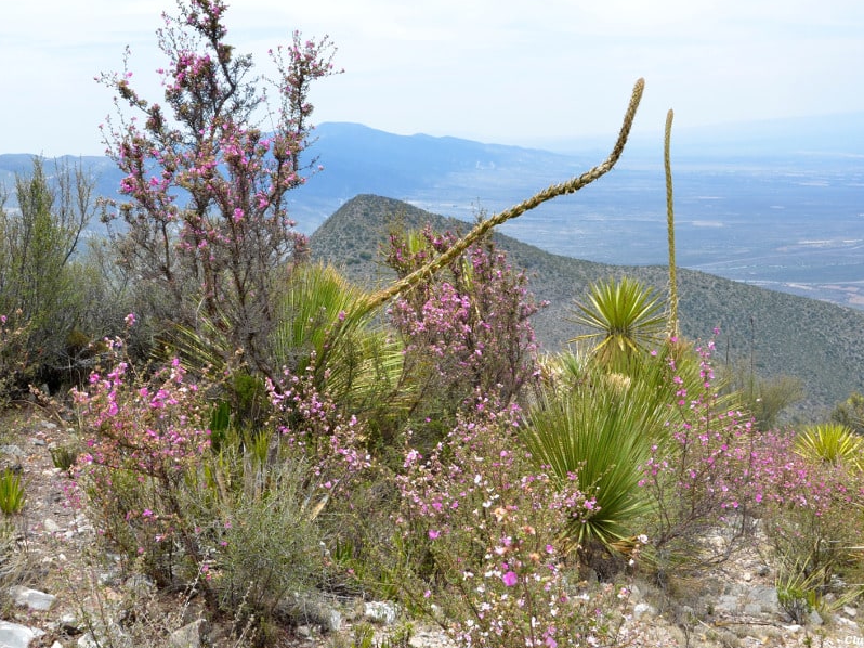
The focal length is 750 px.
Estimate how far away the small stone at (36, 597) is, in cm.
370.5
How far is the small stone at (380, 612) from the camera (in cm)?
398.6
